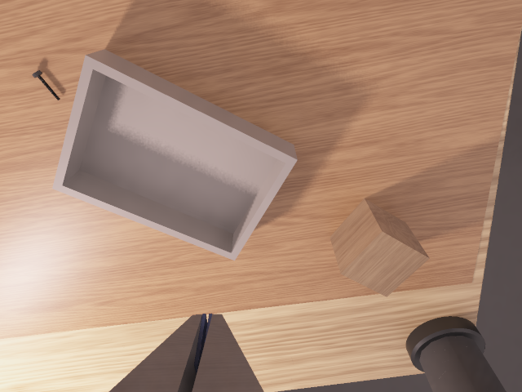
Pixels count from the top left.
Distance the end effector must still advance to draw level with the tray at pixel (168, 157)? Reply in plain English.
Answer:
The tray: 19.8 cm.
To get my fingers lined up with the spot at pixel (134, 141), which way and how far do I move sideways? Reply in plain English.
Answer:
9.0 cm left to line up with the spot at pixel (134, 141).
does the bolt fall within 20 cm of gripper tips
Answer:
No
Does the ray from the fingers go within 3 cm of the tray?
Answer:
No
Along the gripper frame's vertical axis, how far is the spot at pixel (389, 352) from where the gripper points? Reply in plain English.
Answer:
Around 30.0 cm down, I think.
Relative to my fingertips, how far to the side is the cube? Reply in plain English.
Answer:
Approximately 12.2 cm right.
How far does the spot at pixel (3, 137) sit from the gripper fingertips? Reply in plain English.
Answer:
28.9 cm.
